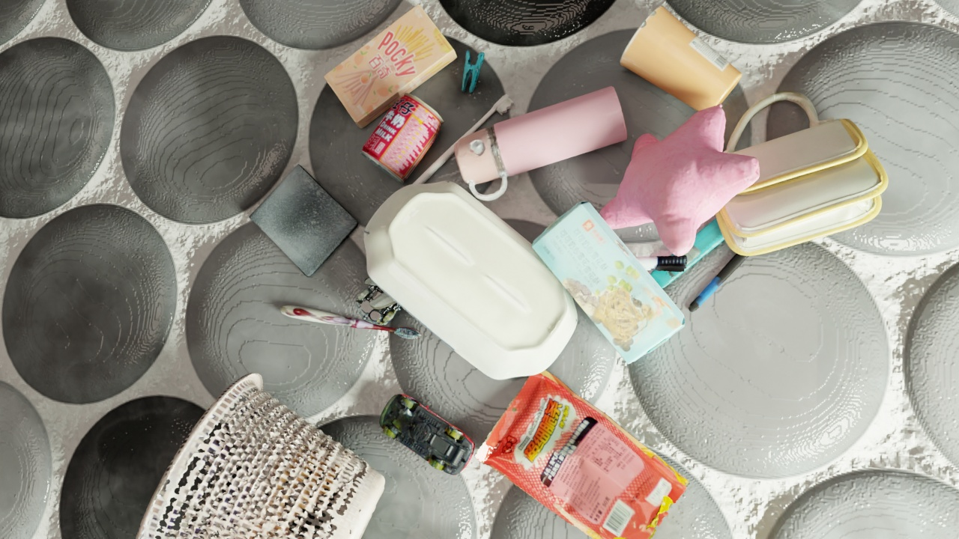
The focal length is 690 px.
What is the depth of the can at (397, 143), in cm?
84.8
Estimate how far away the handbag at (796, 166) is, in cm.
75.2
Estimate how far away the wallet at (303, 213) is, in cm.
88.5
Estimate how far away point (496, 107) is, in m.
0.852
